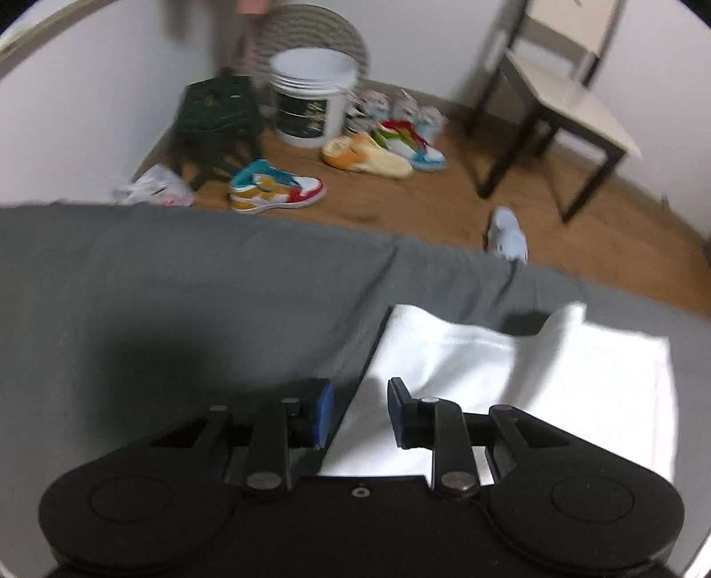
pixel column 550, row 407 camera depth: 18 centimetres
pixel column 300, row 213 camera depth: 79 centimetres
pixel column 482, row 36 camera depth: 83 centimetres
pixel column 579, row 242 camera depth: 96 centimetres
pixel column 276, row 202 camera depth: 74 centimetres
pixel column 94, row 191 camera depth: 57 centimetres
